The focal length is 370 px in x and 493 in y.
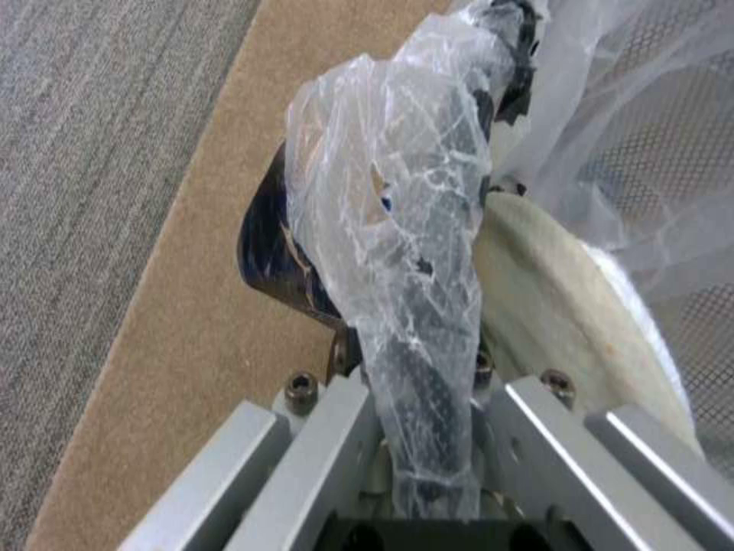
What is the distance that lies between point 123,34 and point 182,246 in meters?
0.29

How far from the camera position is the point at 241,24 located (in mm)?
607

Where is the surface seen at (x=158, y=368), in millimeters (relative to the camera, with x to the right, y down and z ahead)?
(-238, 77, 433)

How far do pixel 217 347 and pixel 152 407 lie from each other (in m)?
0.08

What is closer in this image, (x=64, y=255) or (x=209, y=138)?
(x=64, y=255)

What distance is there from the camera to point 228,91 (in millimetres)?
564

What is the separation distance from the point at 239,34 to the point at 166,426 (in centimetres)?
45.6

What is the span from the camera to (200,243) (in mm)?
485

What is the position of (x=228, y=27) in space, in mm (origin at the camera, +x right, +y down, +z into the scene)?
(-220, -303, 601)

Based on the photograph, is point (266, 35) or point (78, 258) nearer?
point (78, 258)

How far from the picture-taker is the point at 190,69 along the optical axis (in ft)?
1.86

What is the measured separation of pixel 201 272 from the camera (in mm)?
474

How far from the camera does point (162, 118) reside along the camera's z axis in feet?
1.75

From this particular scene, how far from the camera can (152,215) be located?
1.607ft

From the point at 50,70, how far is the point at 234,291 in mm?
370

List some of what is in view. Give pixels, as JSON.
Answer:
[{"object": "white slipper", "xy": [565, 305]}]

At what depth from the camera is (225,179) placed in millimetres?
518

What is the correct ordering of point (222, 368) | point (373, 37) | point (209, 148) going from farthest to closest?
point (373, 37) → point (209, 148) → point (222, 368)
